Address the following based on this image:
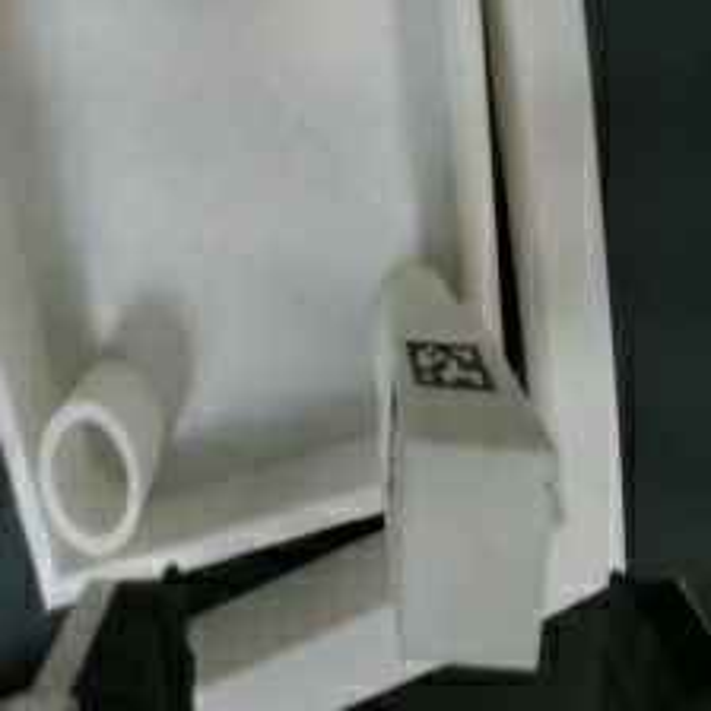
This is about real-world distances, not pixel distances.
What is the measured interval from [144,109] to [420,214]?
98 mm

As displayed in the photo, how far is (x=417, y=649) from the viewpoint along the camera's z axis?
11.1cm

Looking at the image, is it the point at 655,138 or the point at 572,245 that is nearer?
the point at 572,245

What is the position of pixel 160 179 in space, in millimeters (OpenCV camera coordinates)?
(-70, -34, 177)

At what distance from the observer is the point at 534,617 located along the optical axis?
0.11 metres

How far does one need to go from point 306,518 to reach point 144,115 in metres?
0.10

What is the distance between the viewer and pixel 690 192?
18.5 cm

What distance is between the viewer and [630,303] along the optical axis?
0.632 ft

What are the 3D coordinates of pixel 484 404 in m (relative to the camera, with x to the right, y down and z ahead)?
(0.028, 0.007, 0.113)

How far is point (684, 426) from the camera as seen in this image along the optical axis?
203 millimetres

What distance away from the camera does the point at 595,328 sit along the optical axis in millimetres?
164

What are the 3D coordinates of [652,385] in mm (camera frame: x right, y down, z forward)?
(116, 8, 200)

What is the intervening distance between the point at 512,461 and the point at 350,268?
3.73 inches

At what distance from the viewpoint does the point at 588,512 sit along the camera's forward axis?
17.7 cm

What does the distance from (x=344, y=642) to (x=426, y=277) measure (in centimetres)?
8.0

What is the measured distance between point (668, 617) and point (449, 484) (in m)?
0.04

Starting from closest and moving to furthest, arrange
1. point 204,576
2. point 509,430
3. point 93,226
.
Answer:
point 509,430 → point 93,226 → point 204,576

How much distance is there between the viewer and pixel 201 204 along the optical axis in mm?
179

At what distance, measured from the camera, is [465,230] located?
180mm

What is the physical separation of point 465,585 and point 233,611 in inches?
4.96

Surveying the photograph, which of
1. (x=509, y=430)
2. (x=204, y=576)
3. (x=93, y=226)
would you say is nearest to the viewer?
(x=509, y=430)

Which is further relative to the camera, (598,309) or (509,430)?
(598,309)

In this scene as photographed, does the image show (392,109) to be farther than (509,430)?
Yes
